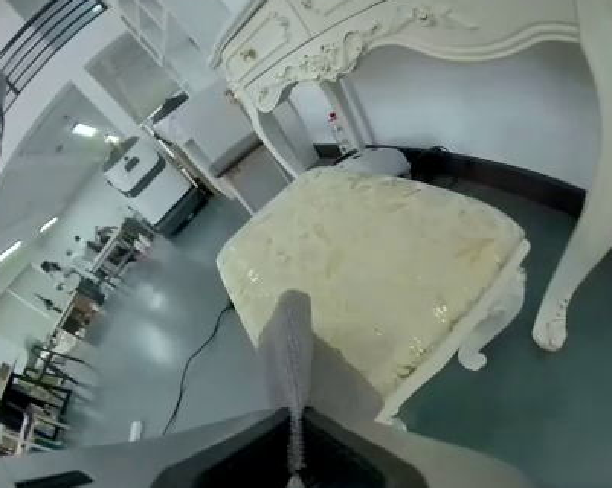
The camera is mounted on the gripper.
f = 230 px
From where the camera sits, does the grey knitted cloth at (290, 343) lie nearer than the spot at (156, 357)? Yes.
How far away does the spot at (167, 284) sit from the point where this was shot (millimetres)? Approx. 1764 mm.
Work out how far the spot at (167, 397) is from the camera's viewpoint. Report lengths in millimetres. Approx. 853 mm.
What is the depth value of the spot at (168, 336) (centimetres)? Approx. 120.5 cm.
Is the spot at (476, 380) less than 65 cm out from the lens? Yes.
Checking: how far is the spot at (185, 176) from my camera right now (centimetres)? Approx. 275.7 cm.
